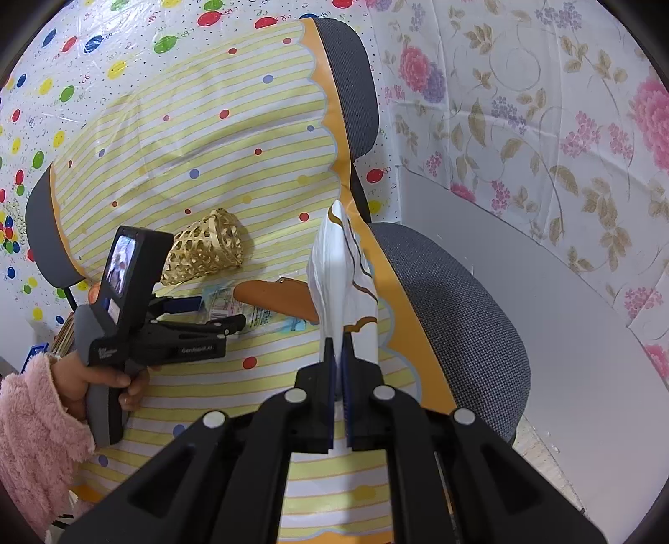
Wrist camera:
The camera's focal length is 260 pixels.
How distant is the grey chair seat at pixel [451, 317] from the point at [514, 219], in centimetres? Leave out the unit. 30
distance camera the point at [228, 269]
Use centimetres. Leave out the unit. 35
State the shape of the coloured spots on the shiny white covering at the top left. round or oval
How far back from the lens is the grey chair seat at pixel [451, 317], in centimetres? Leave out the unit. 20
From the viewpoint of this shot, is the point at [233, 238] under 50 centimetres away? yes
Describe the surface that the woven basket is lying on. yellow-and-white striped cloth with dots
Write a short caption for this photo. A hand in a fluffy pink sleeve holds a black gripper device near a woven basket and a folded white cloth.
